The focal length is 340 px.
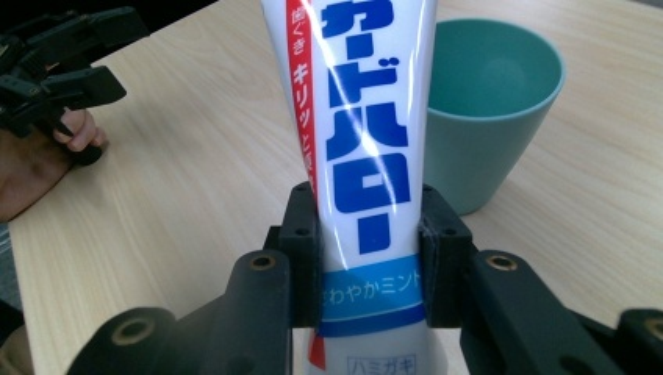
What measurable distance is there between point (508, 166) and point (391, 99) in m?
0.14

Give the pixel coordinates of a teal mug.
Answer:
[490, 117]

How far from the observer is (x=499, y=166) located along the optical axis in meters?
0.19

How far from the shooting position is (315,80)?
0.277ft

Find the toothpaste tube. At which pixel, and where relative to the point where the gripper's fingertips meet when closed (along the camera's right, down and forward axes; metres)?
(363, 124), offset (-0.001, -0.024, -0.028)

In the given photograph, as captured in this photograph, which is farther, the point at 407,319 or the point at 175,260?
the point at 175,260

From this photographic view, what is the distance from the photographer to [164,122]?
0.34m

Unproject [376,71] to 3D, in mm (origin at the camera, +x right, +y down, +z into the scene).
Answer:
(11, -29, 83)

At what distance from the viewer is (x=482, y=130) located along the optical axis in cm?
15.8

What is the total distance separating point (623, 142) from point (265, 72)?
1.066 feet

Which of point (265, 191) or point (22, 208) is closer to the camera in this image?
point (265, 191)

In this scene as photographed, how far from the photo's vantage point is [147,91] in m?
0.38

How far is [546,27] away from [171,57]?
42.2 cm

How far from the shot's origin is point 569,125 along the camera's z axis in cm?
26.8

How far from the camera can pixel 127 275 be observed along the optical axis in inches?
9.70

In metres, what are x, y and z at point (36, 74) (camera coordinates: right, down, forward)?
(-0.226, -0.088, 0.260)

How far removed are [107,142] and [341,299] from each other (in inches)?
13.73

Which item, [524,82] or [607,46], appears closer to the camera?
[524,82]

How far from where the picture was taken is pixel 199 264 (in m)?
0.24
